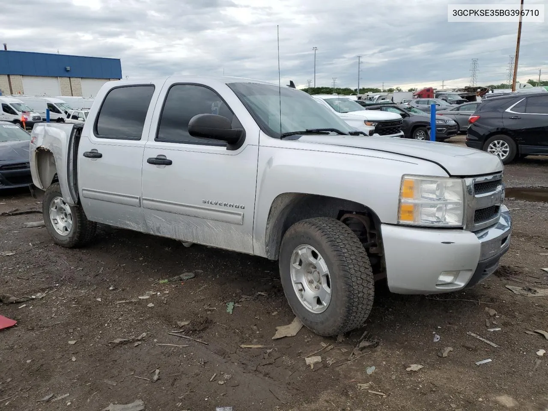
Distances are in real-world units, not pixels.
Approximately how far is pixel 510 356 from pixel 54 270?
416 cm

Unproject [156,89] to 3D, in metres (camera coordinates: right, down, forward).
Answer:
(-1.08, -1.07, 4.11)

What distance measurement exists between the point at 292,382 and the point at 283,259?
0.90m

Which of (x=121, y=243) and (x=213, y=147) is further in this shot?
(x=121, y=243)

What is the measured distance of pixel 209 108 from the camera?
374 cm

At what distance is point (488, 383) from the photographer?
8.53 feet

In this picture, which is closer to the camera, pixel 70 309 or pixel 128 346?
pixel 128 346

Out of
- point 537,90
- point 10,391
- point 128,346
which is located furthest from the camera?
point 537,90

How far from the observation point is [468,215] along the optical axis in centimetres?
275

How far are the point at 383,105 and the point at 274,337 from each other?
14325 mm

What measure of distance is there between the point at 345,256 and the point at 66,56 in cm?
5741

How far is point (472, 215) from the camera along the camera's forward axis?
2.78 m

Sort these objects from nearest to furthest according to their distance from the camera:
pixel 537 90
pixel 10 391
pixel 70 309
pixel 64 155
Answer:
pixel 10 391 → pixel 70 309 → pixel 64 155 → pixel 537 90

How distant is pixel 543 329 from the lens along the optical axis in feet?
10.5

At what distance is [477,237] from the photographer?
2764mm

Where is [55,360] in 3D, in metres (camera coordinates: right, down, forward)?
(-1.44, 1.02, 2.95)

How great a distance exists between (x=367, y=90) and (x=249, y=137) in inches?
2896

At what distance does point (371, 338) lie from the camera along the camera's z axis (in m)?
3.13

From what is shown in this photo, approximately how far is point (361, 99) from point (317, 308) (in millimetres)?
40497

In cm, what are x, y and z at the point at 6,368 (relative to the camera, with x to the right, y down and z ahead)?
(-171, 105, 287)

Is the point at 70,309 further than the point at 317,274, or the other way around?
the point at 70,309

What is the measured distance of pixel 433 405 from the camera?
2420mm

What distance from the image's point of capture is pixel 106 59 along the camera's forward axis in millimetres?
55906
